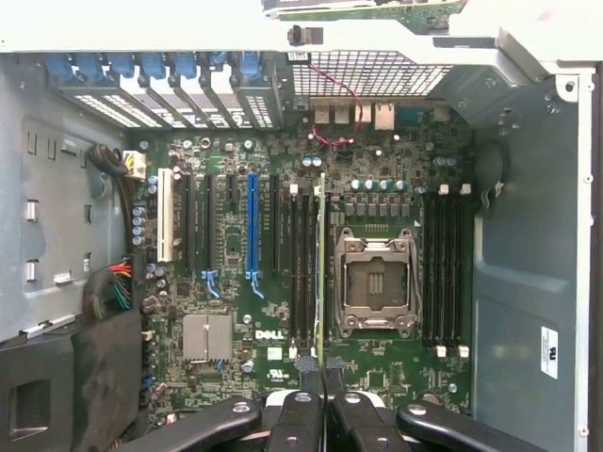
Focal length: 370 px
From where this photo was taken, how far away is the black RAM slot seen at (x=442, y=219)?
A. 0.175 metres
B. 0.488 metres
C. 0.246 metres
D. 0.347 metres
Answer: D
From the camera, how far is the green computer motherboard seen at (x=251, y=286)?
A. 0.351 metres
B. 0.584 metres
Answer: A
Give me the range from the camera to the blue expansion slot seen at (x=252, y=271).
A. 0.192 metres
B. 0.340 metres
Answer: B
